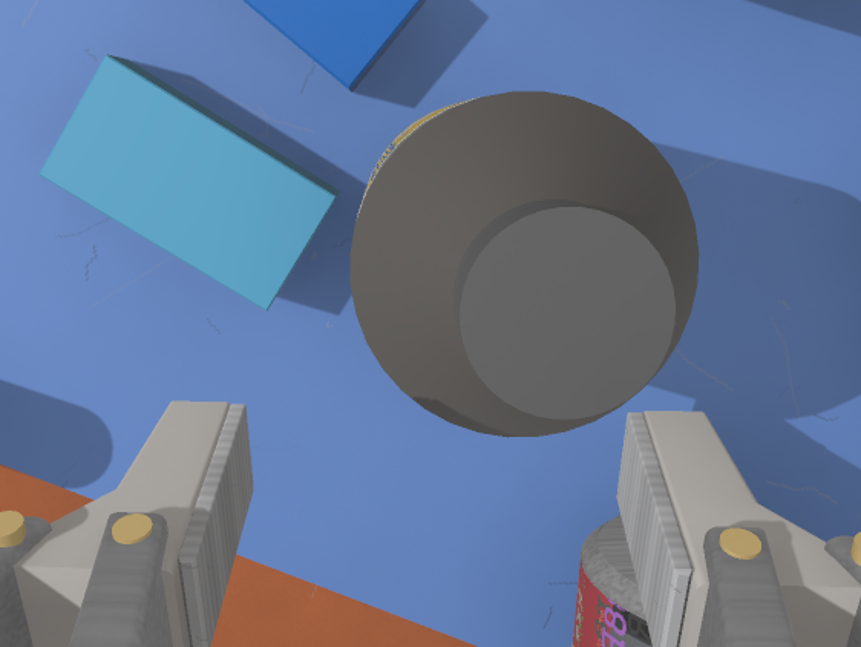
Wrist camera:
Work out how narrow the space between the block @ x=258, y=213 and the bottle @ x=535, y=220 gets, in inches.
About 0.3 in.
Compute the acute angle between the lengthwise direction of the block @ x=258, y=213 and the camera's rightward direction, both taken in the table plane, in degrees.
About 32 deg.
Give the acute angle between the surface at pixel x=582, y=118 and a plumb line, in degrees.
About 35 deg.
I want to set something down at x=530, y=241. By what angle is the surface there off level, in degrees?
About 0 deg.
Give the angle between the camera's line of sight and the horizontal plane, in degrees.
About 78 deg.
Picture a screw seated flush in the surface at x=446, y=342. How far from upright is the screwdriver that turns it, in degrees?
About 55 deg.
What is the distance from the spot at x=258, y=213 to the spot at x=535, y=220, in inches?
About 5.0 in.
